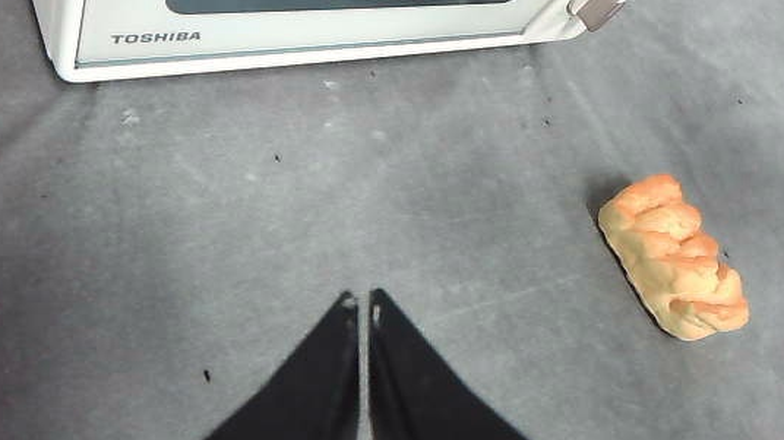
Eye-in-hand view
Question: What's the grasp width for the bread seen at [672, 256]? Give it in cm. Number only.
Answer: 5.8

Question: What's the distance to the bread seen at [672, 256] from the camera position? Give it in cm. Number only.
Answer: 41.2

